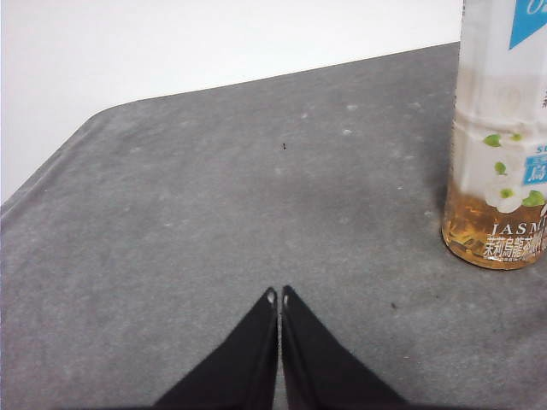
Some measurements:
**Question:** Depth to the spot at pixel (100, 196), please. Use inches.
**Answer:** roughly 17.4 in

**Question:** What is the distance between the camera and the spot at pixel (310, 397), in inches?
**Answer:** roughly 2.9 in

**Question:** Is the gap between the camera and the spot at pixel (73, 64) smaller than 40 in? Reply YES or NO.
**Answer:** YES

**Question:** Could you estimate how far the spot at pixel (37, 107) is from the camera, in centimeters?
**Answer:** roughly 68.9 cm

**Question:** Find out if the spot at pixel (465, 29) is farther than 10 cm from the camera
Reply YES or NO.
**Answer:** YES

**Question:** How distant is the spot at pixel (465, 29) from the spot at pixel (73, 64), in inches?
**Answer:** roughly 25.7 in

